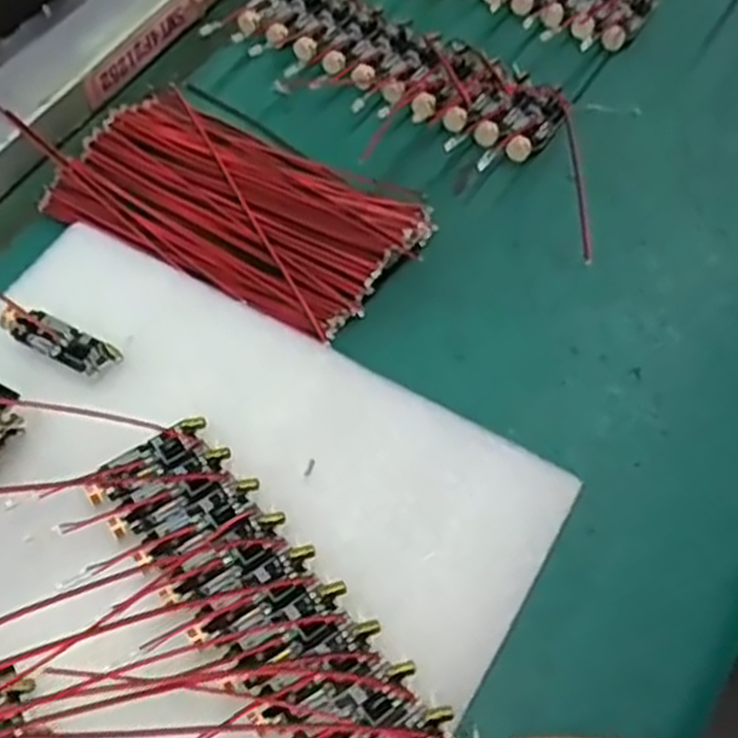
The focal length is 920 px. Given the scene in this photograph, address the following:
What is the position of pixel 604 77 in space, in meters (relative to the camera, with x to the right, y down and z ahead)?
(0.109, -0.135, 0.441)

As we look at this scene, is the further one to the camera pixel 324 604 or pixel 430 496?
pixel 430 496

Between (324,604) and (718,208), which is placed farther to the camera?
(718,208)

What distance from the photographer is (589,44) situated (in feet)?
1.464

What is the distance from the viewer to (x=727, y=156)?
0.423 meters

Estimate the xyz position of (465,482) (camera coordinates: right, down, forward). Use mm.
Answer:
(32, 38, 310)

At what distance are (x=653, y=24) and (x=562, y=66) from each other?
0.058m

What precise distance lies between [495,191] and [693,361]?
0.108m

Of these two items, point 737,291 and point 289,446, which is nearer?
point 289,446

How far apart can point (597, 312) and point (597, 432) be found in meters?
0.055

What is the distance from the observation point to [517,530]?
30.5 centimetres

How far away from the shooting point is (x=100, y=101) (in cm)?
40.9

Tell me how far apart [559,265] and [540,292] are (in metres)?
0.016

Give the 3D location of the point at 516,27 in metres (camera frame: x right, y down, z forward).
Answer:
(0.069, -0.161, 0.449)

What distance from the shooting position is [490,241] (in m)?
0.383

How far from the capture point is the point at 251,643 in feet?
0.862

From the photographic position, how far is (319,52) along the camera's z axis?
0.435m

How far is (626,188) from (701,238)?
0.039 meters

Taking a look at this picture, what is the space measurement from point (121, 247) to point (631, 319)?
202 mm

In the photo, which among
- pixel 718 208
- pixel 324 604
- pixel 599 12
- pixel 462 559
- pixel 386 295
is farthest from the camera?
pixel 599 12

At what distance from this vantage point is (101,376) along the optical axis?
32.2 cm

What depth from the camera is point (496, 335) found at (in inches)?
13.96

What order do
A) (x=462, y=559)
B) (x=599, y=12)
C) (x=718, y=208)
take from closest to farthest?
(x=462, y=559), (x=718, y=208), (x=599, y=12)
